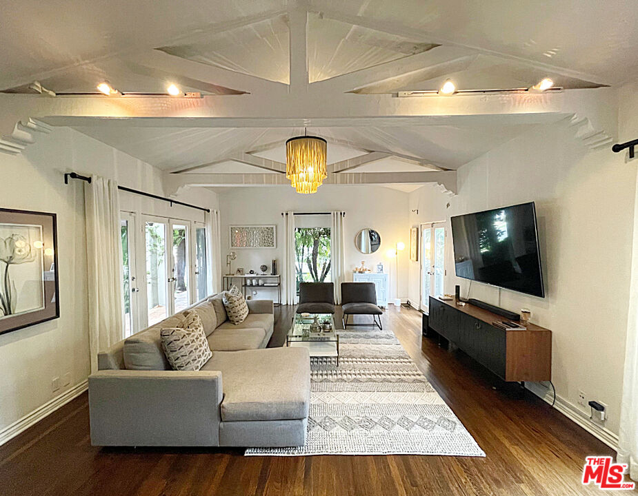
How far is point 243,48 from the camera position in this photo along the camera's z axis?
2662mm

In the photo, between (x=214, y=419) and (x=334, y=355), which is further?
(x=334, y=355)

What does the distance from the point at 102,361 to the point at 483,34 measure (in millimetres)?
3475

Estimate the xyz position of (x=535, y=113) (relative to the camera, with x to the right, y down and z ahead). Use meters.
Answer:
(1.62, -1.01, 2.51)

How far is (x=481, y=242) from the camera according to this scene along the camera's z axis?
3.97m

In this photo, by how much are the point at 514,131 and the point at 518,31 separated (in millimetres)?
1715

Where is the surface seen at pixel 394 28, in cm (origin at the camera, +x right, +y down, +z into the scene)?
(49, -142, 217)

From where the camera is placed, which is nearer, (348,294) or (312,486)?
(312,486)

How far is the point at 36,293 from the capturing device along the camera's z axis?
288cm

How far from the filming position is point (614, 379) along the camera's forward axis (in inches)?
97.1

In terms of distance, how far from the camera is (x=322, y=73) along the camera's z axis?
3.20m

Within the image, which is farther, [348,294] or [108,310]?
[348,294]

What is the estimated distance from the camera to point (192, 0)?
190cm

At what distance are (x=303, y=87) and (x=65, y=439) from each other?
3264 millimetres

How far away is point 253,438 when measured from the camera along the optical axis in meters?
2.42

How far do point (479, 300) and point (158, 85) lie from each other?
4.26 metres

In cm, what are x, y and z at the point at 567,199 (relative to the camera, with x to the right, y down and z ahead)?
(217, -42, 292)

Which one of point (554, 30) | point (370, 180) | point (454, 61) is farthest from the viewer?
point (370, 180)

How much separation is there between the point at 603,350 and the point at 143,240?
17.1 ft

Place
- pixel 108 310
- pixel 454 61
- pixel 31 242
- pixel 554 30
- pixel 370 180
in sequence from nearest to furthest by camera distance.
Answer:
1. pixel 554 30
2. pixel 454 61
3. pixel 31 242
4. pixel 108 310
5. pixel 370 180

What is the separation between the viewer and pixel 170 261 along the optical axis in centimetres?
566

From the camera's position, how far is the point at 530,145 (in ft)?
11.1

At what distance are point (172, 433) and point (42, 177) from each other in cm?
249
